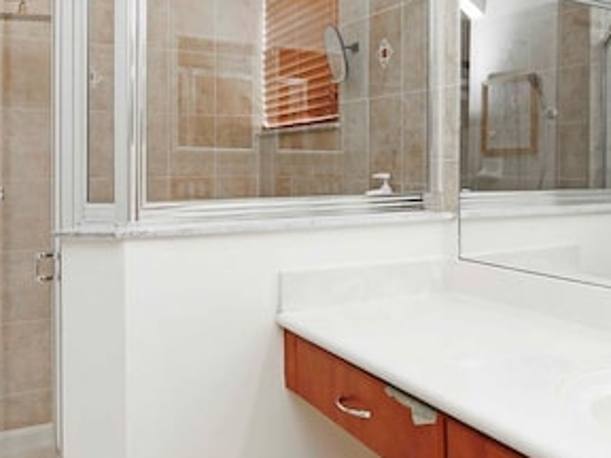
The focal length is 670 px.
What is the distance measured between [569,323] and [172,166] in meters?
1.02

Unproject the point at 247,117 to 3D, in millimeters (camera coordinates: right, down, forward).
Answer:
(-150, -304, 1852)

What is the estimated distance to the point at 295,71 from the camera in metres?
1.94

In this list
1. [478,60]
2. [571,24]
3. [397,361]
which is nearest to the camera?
[397,361]

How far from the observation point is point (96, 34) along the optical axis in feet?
5.36

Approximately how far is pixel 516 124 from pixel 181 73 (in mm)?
878

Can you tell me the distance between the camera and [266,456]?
174 centimetres

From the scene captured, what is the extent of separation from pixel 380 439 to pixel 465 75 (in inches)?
42.5

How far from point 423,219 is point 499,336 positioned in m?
0.54

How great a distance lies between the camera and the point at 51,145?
173cm

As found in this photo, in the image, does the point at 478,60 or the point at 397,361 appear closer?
the point at 397,361

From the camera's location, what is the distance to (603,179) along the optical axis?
4.75 ft

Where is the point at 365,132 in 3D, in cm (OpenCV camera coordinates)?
(19, -29, 200)

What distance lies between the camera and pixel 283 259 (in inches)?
67.2

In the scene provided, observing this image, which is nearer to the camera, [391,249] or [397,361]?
[397,361]

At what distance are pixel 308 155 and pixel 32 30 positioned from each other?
79cm

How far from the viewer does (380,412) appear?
129cm

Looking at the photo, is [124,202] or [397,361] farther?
[124,202]

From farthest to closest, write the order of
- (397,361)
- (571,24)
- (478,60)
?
1. (478,60)
2. (571,24)
3. (397,361)

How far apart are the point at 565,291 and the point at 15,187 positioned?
61.0 inches

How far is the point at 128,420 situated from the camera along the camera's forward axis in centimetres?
159

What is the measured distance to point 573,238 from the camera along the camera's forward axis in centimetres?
154

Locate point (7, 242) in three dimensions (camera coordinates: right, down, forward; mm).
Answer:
(-869, 35, 2170)
